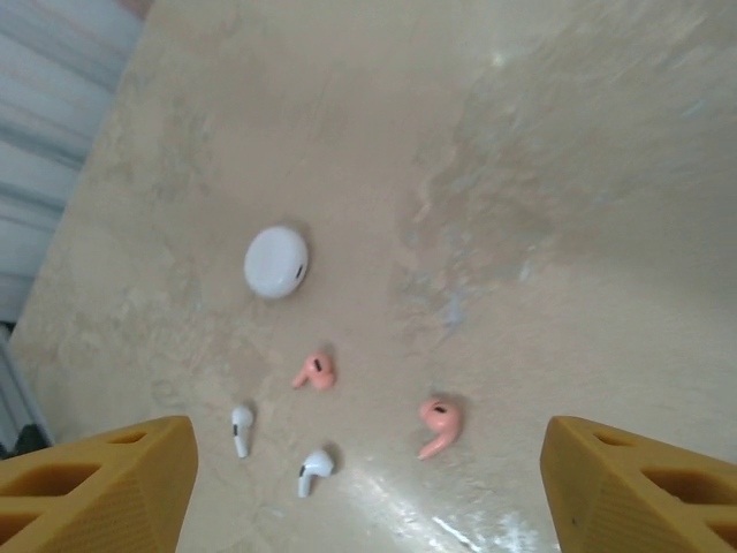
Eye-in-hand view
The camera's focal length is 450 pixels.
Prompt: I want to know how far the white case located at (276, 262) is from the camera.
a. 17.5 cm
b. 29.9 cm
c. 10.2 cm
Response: b

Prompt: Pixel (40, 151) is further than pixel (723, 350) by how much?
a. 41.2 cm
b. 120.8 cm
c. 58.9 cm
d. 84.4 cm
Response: a

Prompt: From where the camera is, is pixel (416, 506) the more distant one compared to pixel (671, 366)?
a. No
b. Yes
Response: b

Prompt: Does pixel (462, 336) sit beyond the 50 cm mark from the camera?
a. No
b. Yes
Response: a

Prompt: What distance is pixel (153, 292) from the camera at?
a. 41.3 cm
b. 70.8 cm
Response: a

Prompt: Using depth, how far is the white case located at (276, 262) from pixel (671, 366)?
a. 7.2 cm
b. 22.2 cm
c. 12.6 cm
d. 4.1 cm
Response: b

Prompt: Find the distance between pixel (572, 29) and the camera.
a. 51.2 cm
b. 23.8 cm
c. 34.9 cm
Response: b

